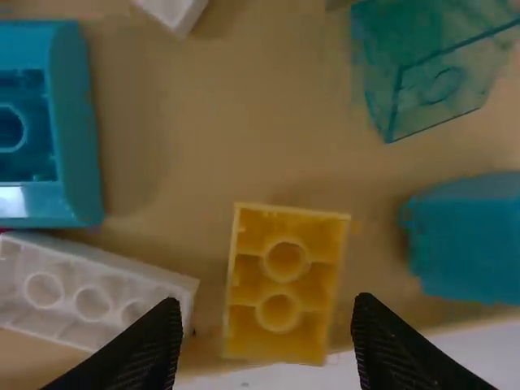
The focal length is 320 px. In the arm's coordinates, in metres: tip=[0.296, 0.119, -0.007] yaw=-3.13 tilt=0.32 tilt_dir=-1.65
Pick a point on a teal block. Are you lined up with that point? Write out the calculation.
Teal block: pixel (471, 240)
Going straight down, the gripper lands at: (268, 313)
Error right in the image ≈ 0.057 m
Error up in the image ≈ 0.023 m
Image right, in the arm's axes = (cos(yaw), sin(yaw)) = (cos(-3.13), sin(-3.13)) = (-1.000, -0.012)
Image up, in the arm's axes = (-sin(yaw), cos(yaw)) = (0.012, -1.000)
Move = error right * image right + error up * image up = 0.057 * (-1.000, -0.012) + 0.023 * (0.012, -1.000) = (-0.057, -0.024) m
Target = tip + move = (0.296, 0.119) + (-0.057, -0.024) = (0.239, 0.095) m
Length of the move = sqrt((-0.057)^2 + (-0.024)^2) = 0.062 m
Lined up (within 0.02 m)? 0.062 >= 0.02, so no
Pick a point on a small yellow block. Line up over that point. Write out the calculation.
Small yellow block: pixel (281, 305)
Going straight down, the gripper lands at: (268, 313)
Error right in the image ≈ 0.004 m
Error up in the image ≈ 0.005 m
Image right, in the arm's axes = (cos(yaw), sin(yaw)) = (cos(-3.13), sin(-3.13)) = (-1.000, -0.012)
Image up, in the arm's axes = (-sin(yaw), cos(yaw)) = (0.012, -1.000)
Move = error right * image right + error up * image up = 0.004 * (-1.000, -0.012) + 0.005 * (0.012, -1.000) = (-0.004, -0.005) m
Target = tip + move = (0.296, 0.119) + (-0.004, -0.005) = (0.292, 0.114) m
Length of the move = sqrt((-0.004)^2 + (-0.005)^2) = 0.006 m
Lined up already (within 0.02 m)? 0.006 < 0.02, so yes
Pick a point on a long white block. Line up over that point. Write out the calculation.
Long white block: pixel (89, 303)
Going straight down, the gripper lands at: (268, 313)
Error right in the image ≈ -0.061 m
Error up in the image ≈ -0.003 m
Image right, in the arm's axes = (cos(yaw), sin(yaw)) = (cos(-3.13), sin(-3.13)) = (-1.000, -0.012)
Image up, in the arm's axes = (-sin(yaw), cos(yaw)) = (0.012, -1.000)
Move = error right * image right + error up * image up = -0.061 * (-1.000, -0.012) + (-0.003) * (0.012, -1.000) = (0.061, 0.004) m
Target = tip + move = (0.296, 0.119) + (0.061, 0.004) = (0.357, 0.123) m
Length of the move = sqrt(0.061^2 + 0.004^2) = 0.061 m
Lined up already (within 0.02 m)? 0.061 >= 0.02, so no
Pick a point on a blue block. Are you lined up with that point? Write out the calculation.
Blue block: pixel (78, 137)
Going straight down, the gripper lands at: (268, 313)
Error right in the image ≈ -0.056 m
Error up in the image ≈ 0.053 m
Image right, in the arm's axes = (cos(yaw), sin(yaw)) = (cos(-3.13), sin(-3.13)) = (-1.000, -0.012)
Image up, in the arm's axes = (-sin(yaw), cos(yaw)) = (0.012, -1.000)
Move = error right * image right + error up * image up = -0.056 * (-1.000, -0.012) + 0.053 * (0.012, -1.000) = (0.057, -0.052) m
Target = tip + move = (0.296, 0.119) + (0.057, -0.052) = (0.353, 0.067) m
Length of the move = sqrt(0.057^2 + (-0.052)^2) = 0.077 m
Lined up (within 0.02 m)? 0.077 >= 0.02, so no
